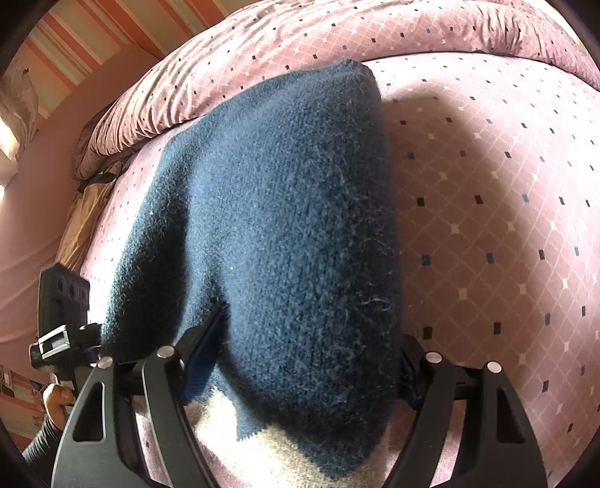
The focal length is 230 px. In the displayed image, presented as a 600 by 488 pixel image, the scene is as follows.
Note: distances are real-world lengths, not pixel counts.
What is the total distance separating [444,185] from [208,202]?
0.607 ft

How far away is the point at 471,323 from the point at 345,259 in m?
0.11

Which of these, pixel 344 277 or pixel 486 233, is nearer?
pixel 344 277

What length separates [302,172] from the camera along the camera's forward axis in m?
0.11

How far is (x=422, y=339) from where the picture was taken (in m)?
0.13

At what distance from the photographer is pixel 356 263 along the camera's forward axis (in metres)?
0.09

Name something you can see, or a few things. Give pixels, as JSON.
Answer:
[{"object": "bunched duvet", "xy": [300, 41]}]

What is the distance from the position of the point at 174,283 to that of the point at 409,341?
150mm

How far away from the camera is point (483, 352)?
4.09 inches

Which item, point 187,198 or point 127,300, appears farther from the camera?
point 187,198

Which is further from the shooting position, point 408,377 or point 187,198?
point 187,198

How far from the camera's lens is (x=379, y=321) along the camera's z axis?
0.08 meters

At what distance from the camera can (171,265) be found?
5.97 inches

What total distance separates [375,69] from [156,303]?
413 millimetres

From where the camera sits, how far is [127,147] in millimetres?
563

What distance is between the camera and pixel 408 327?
0.14 m

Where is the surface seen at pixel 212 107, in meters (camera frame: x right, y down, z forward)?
(-0.203, -0.321, 0.434)

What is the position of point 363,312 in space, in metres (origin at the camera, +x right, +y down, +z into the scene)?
(0.023, 0.023, 0.079)
